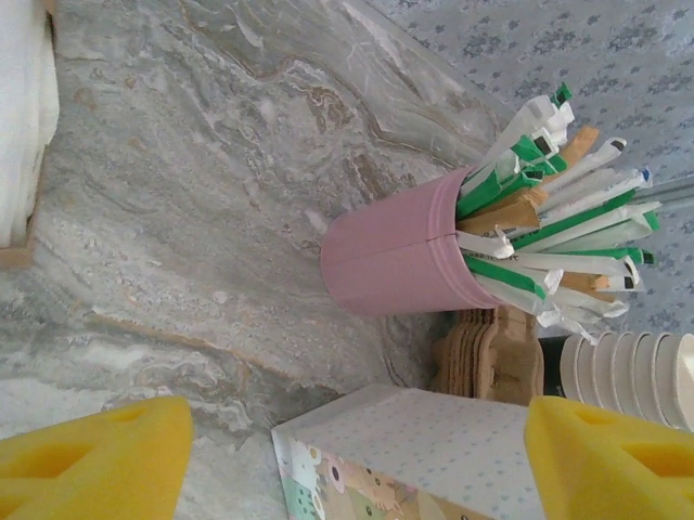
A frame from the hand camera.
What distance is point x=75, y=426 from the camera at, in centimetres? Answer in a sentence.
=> The distance between the lens and point x=75, y=426 is 7.5 centimetres.
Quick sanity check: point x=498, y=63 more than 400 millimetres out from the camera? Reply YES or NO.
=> YES
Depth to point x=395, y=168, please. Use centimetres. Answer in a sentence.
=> The z-distance from the camera to point x=395, y=168 is 46.4 centimetres.
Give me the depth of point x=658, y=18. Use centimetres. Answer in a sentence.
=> The z-distance from the camera to point x=658, y=18 is 47.7 centimetres.
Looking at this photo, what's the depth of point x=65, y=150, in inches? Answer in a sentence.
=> Point x=65, y=150 sits 11.1 inches from the camera.
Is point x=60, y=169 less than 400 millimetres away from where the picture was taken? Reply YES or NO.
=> YES
